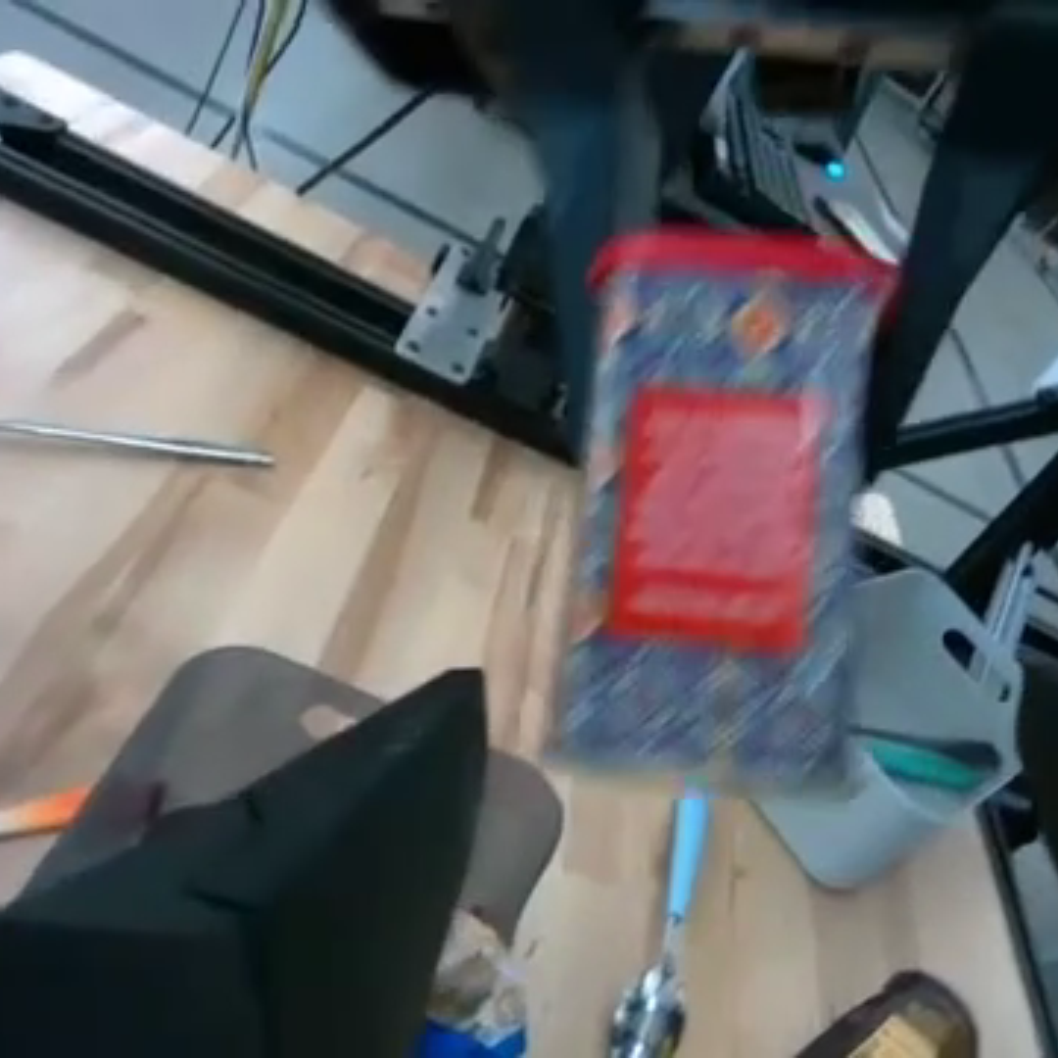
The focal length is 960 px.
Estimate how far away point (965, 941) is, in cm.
51.7
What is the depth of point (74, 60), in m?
2.477
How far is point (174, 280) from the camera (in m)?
0.576
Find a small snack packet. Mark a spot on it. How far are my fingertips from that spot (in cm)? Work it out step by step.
Where the fingertips would meet: at (757, 704), depth ≈ 11.0 cm
Small snack packet: at (724, 459), depth ≈ 13.7 cm
Forward = object depth − fingertip depth = 13.7 − 11.0 = 2.7 cm
Right of the fingertips ≈ -0.2 cm
Down from the fingertips ≈ -3.0 cm
Straight-line distance = √(forward² + right² + down²) = √(2.7² + (-0.2)² + (-3.0)²) = 4.0 cm
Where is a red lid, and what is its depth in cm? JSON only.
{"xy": [665, 248], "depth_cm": 14.1}
